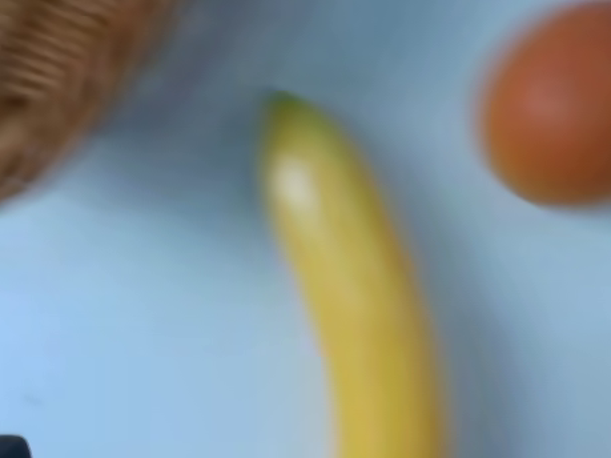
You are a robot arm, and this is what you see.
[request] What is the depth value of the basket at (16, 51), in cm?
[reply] 27 cm.
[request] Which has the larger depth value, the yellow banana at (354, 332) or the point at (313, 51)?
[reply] The point at (313, 51) sits farther back.
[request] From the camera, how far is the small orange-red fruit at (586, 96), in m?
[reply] The depth is 0.22 m.
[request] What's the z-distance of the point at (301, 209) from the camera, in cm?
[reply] The point at (301, 209) sits about 25 cm away.
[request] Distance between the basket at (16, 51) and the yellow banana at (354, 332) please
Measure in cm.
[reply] About 15 cm.
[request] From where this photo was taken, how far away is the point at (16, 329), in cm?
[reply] The camera is 29 cm from the point at (16, 329).
